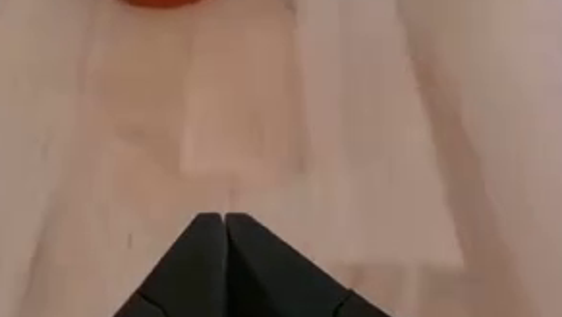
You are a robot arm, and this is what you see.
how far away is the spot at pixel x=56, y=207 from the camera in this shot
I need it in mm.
~209 millimetres
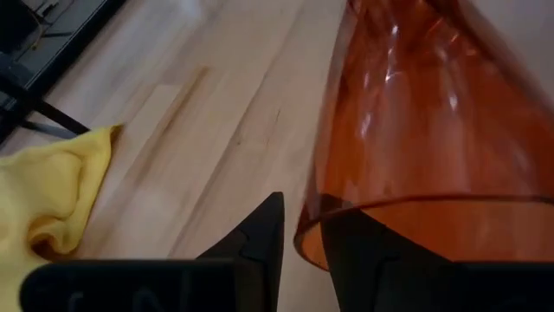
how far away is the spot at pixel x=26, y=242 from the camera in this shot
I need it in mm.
~199 millimetres
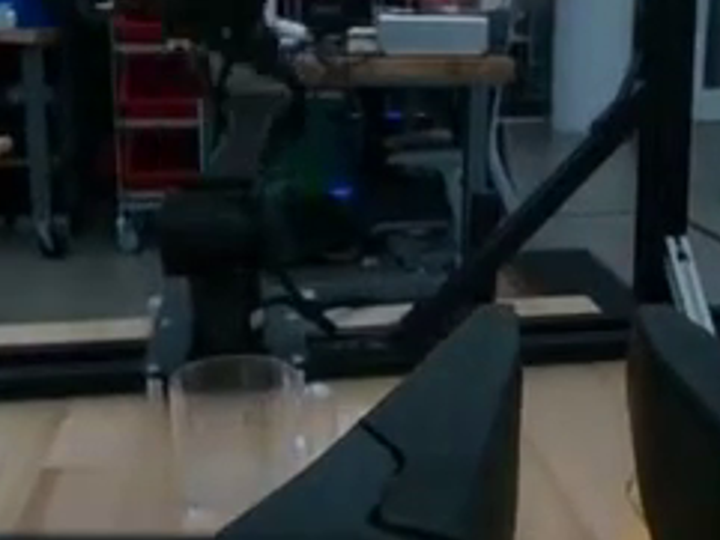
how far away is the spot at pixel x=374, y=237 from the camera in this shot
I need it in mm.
~3288 millimetres
